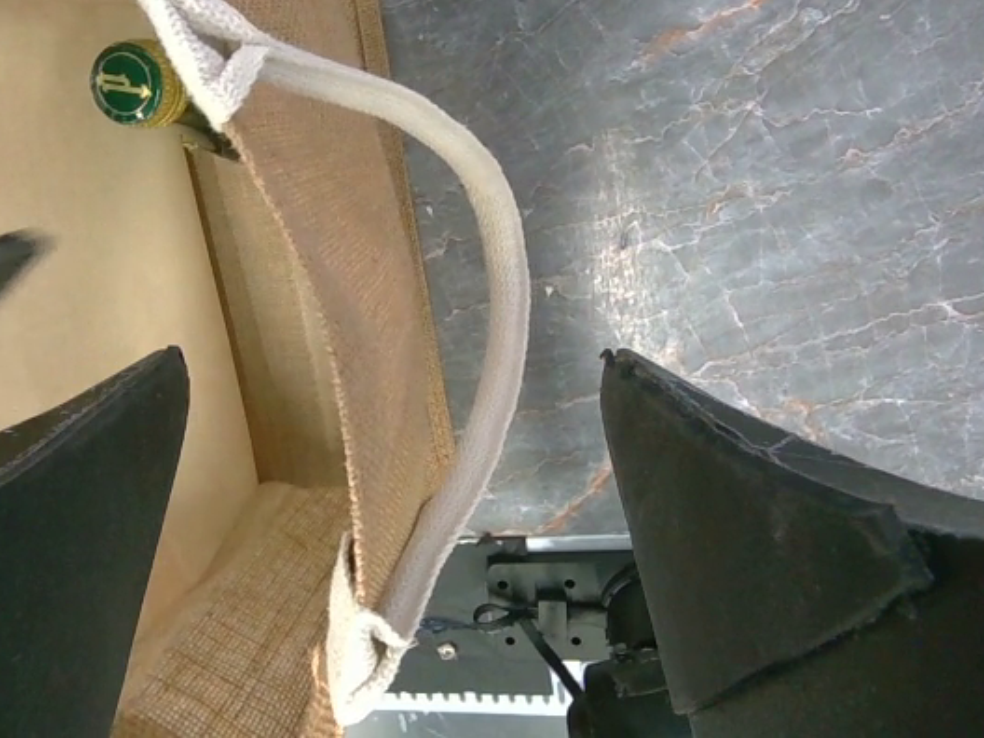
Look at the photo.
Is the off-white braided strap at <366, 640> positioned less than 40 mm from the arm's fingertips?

no

